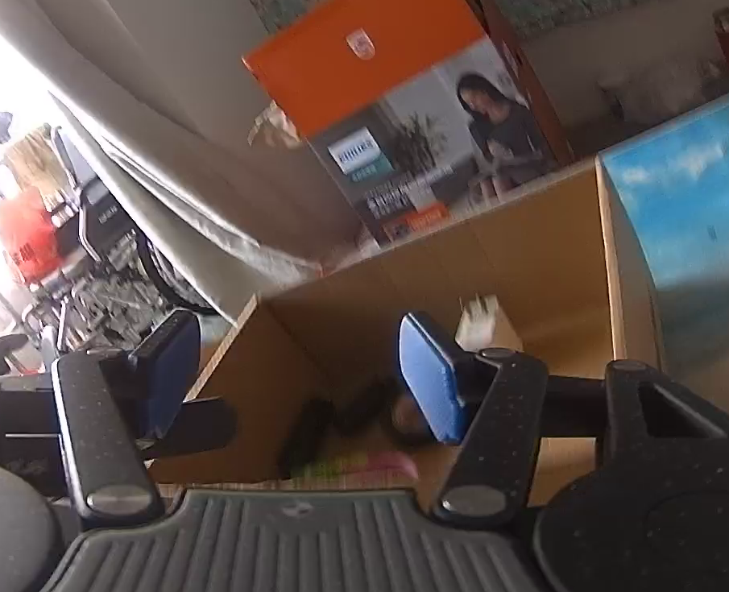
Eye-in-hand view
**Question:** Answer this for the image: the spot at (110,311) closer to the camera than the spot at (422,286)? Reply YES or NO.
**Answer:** NO

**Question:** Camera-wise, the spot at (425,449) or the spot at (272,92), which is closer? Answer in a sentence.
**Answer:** The spot at (425,449) is closest.

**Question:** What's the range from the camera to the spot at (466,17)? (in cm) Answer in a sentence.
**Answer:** Its depth is about 102.2 centimetres.

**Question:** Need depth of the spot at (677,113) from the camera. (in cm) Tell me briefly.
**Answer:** About 146.5 centimetres from the camera.

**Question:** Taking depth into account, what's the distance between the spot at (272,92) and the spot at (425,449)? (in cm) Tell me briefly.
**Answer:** About 93.1 centimetres.

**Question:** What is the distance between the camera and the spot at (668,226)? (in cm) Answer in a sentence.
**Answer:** I'd estimate 46.6 centimetres.

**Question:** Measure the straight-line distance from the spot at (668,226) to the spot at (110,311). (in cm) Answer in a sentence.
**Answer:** It's about 188.1 centimetres.

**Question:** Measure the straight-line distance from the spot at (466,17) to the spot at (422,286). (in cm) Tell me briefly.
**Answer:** Approximately 75.1 centimetres.

